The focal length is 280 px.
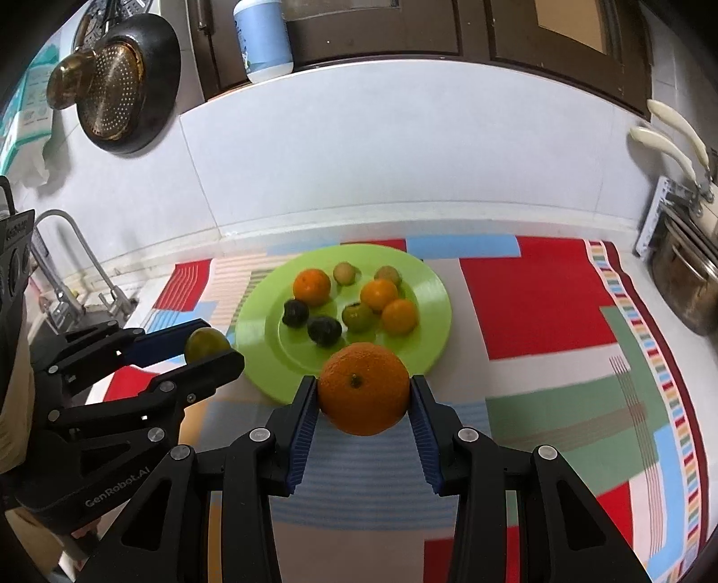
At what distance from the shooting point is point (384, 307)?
257 mm

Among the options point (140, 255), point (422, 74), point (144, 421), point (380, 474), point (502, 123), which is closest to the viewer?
point (144, 421)

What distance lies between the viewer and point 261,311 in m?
0.290

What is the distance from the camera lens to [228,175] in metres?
0.308

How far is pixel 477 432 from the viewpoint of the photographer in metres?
0.074

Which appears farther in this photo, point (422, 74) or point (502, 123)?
point (502, 123)

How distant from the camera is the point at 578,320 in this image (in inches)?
9.59

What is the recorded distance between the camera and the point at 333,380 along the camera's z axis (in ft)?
0.341

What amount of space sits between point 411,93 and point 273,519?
1.376ft

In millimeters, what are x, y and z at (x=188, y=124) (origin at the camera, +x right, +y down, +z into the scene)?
(-228, -240, 246)

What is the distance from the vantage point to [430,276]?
0.289 metres

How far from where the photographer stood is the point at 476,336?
0.827ft

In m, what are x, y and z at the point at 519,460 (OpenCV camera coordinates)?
(0.047, 0.046, 0.065)

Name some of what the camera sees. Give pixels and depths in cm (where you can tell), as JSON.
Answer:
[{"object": "strainer pan", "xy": [121, 81]}, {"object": "lime green plate", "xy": [431, 287], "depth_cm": 28.0}, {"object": "green fruit", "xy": [204, 343], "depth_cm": 13.1}, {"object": "patchwork cloth", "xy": [539, 296], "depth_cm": 27.4}, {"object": "tap", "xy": [94, 260]}]

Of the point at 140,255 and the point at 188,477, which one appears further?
the point at 140,255

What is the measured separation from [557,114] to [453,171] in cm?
17.2

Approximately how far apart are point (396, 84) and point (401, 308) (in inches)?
9.62

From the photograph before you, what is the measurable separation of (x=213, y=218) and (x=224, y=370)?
326mm
